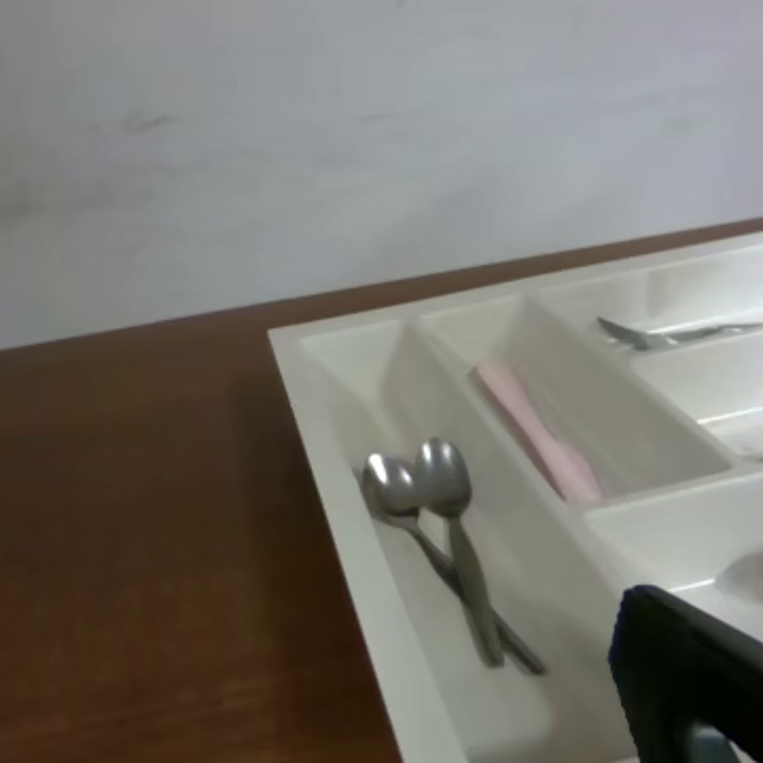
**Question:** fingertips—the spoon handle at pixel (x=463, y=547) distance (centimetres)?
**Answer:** 25.1 centimetres.

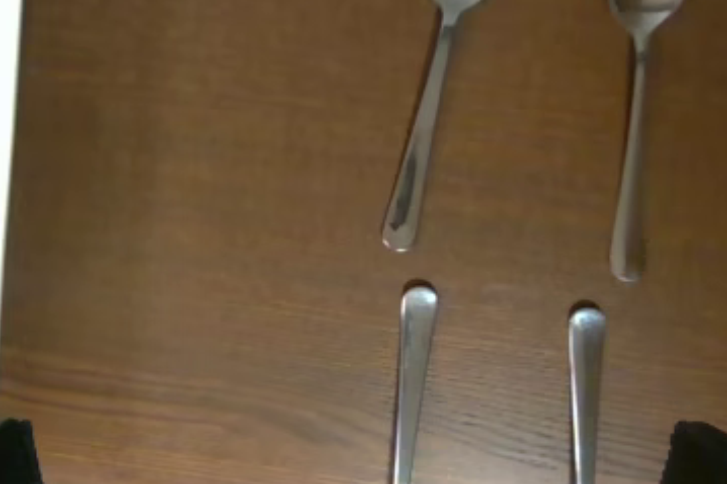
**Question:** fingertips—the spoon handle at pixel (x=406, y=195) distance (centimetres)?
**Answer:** 26.0 centimetres.

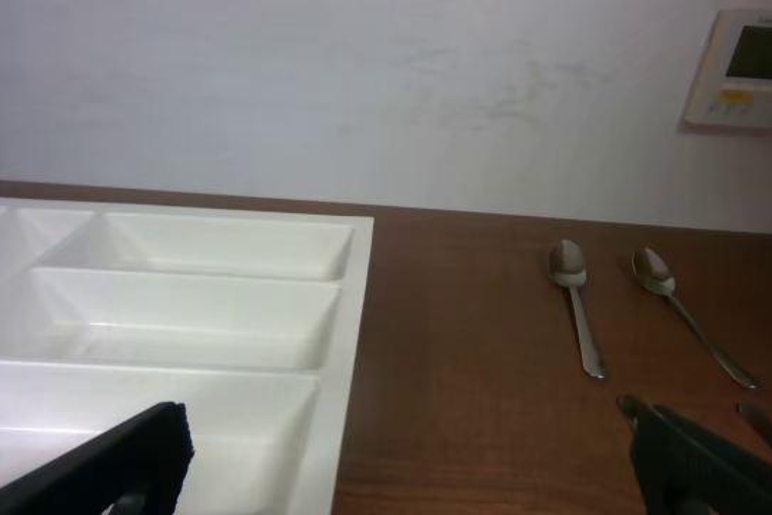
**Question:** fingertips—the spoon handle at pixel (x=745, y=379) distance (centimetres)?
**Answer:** 39.1 centimetres.

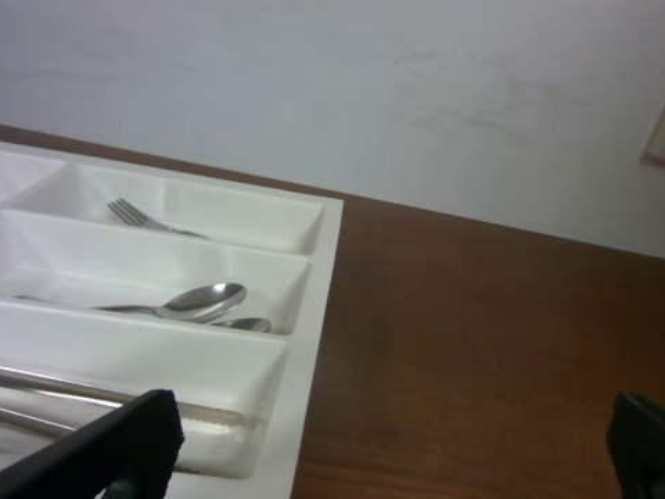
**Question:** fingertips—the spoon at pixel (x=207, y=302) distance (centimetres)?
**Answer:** 27.9 centimetres.

